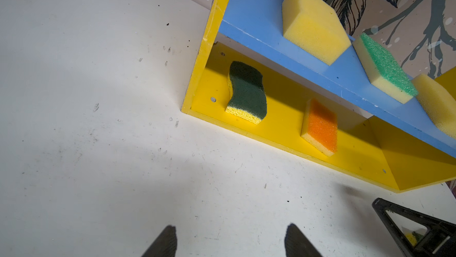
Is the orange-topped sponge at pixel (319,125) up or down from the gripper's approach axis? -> Move down.
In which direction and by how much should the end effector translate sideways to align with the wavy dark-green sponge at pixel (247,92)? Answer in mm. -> About 33 millimetres to the right, I think.
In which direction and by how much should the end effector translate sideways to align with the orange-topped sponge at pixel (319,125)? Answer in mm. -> About 186 millimetres to the right, I think.
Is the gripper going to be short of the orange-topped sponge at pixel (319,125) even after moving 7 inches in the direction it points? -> yes
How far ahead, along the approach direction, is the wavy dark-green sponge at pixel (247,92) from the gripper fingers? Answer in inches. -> About 9.3 inches, forward only.
